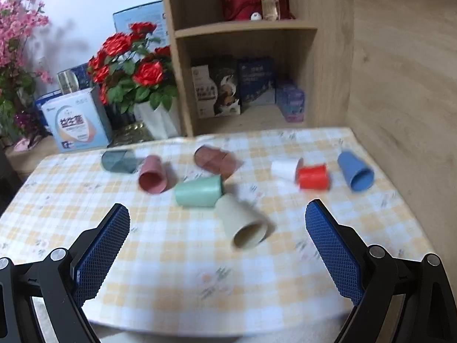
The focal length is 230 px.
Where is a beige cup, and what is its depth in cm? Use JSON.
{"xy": [238, 223], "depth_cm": 36.4}
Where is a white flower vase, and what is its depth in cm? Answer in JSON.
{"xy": [162, 123], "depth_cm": 69.7}
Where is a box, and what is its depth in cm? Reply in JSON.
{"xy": [255, 72], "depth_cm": 86.7}
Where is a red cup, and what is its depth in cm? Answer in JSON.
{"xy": [314, 176], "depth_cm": 45.4}
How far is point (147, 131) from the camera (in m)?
0.875
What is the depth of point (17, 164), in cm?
82.0
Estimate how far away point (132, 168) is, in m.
0.626
